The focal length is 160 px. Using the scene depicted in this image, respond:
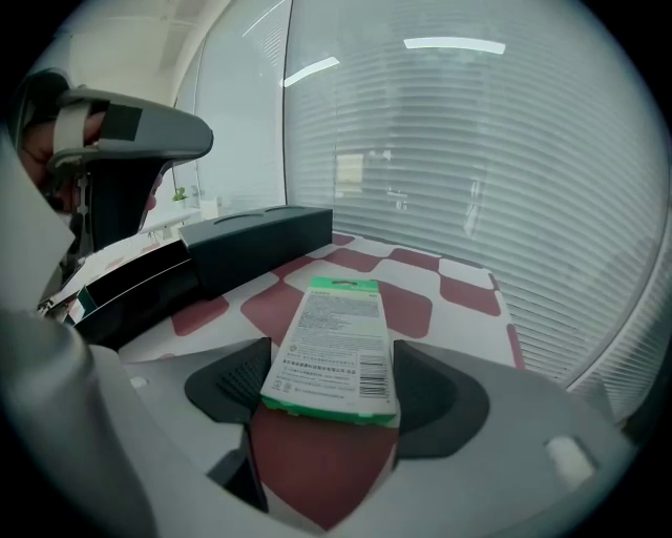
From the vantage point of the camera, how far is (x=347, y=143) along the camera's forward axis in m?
0.299

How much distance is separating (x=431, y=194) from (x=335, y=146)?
0.237 m

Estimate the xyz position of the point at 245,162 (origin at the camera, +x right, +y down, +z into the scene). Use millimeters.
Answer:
(-354, -402, 501)

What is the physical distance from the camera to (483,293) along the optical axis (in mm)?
176

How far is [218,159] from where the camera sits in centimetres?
60.5

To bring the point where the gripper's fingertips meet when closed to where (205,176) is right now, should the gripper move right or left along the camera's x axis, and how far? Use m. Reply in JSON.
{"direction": "left", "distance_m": 0.841}

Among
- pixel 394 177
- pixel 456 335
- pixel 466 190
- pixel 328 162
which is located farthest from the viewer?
pixel 328 162

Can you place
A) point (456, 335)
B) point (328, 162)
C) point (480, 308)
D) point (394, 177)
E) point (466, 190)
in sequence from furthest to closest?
point (328, 162) > point (394, 177) > point (466, 190) > point (480, 308) > point (456, 335)

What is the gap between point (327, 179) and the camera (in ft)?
1.194

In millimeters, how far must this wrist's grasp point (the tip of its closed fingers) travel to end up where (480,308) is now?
188

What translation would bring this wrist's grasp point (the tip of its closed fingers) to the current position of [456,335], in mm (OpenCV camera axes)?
(118, 12, 14)

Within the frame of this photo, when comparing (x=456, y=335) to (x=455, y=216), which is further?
(x=455, y=216)

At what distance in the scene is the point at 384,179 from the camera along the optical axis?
0.293 metres

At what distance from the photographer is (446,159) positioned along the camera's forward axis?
214 millimetres

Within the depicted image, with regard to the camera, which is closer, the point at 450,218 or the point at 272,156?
the point at 450,218

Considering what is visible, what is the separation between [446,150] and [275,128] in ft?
1.488

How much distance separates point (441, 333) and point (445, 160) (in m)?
0.282

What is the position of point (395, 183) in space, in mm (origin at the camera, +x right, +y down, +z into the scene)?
(117, -165, 285)

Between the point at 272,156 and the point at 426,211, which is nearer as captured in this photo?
the point at 426,211

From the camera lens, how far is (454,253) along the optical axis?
27.1 centimetres

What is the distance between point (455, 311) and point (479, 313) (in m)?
0.035

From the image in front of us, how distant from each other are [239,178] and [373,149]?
573 millimetres

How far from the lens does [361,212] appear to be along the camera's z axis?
352mm

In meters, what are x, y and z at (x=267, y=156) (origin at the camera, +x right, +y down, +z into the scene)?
(-0.225, -0.357, 0.431)

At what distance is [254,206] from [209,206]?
0.248 meters

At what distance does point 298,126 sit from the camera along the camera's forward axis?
33.8 centimetres
